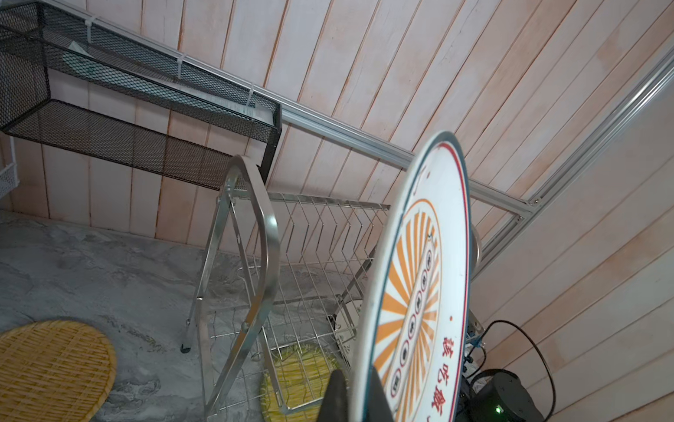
**Question:** Need depth of point (393, 163) from the camera.
**Answer:** 0.698 meters or so.

**Question:** Say which is nearer to the lens: point (518, 207) or point (645, 263).
**Answer:** That's point (645, 263).

**Question:** Is it point (541, 32) or point (54, 335) that's closer to the camera?
**Answer:** Point (54, 335) is nearer.

**Question:** What's the camera depth reading for point (188, 370)?
**Answer:** I'd estimate 0.516 meters.

**Question:** Find the distance between point (49, 362) and the camera.
**Answer:** I'd estimate 0.445 meters.

**Question:** Work out how far point (188, 370) is from point (518, 207).
**Answer:** About 0.848 meters, straight-line.

**Question:** Could you tell me how far apart point (49, 362) and point (541, 32) really are?
**Answer:** Approximately 0.996 meters.

